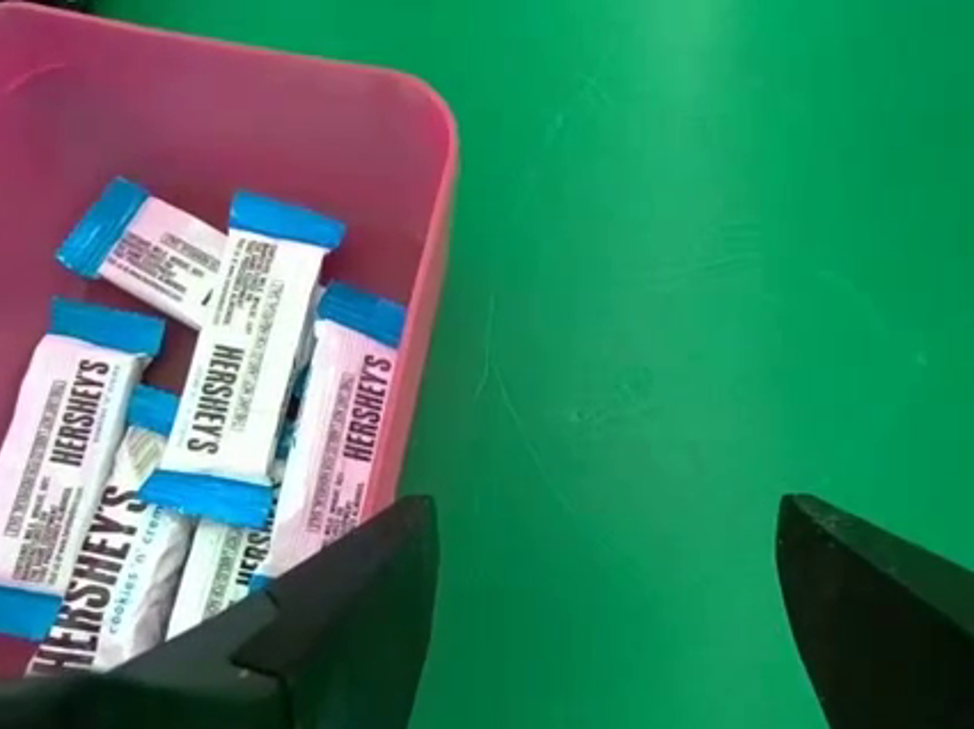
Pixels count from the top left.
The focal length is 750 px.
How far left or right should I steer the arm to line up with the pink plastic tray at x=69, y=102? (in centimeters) left 13.7
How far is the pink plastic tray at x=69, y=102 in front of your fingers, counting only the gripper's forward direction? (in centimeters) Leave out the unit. 11.9
